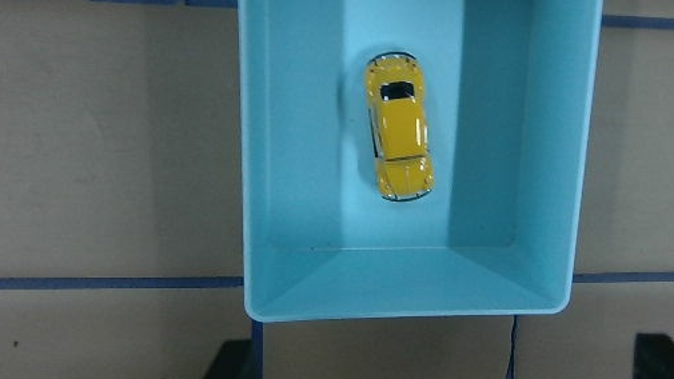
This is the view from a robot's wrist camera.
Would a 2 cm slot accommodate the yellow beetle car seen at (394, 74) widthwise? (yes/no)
no

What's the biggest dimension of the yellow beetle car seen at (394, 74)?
A ruler laid along the yellow beetle car seen at (394, 74) would read about 12.2 cm.

